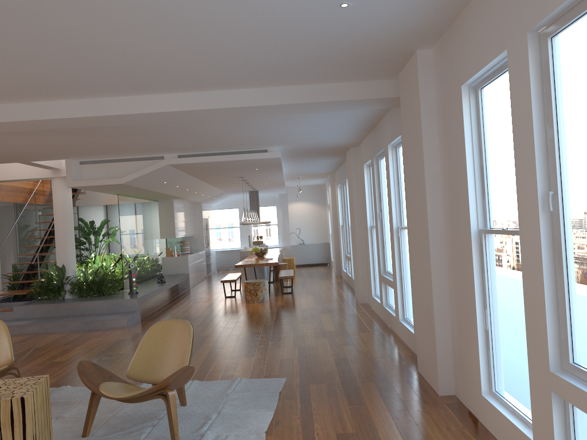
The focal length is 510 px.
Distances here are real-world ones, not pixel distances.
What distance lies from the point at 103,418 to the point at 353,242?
594 cm

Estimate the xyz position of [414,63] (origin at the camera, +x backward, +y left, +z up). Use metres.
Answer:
(-4.22, -1.00, 1.30)

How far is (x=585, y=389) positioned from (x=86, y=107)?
464cm

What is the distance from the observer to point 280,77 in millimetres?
4632

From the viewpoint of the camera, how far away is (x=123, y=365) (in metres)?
5.67

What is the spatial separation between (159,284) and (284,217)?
786 centimetres

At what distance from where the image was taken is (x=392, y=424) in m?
3.58

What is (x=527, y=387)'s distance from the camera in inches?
116

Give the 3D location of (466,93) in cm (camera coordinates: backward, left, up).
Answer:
(-349, -119, 87)

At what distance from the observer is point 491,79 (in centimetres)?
323

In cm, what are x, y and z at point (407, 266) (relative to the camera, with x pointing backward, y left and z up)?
(-588, -132, -54)

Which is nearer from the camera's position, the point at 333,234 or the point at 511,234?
the point at 511,234

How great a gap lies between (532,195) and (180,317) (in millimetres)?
7026

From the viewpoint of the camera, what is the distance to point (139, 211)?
37.0 ft

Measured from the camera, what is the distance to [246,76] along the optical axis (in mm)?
4531

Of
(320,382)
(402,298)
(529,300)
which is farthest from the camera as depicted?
(402,298)

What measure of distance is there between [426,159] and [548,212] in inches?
65.7

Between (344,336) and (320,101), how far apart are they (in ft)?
9.89

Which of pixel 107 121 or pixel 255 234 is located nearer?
pixel 107 121

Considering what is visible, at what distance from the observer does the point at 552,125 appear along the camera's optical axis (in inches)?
96.5

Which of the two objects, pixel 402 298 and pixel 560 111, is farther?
pixel 402 298

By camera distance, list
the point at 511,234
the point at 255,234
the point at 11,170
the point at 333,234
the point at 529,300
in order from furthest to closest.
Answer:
the point at 255,234, the point at 333,234, the point at 11,170, the point at 511,234, the point at 529,300

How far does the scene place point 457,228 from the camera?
3.78 metres
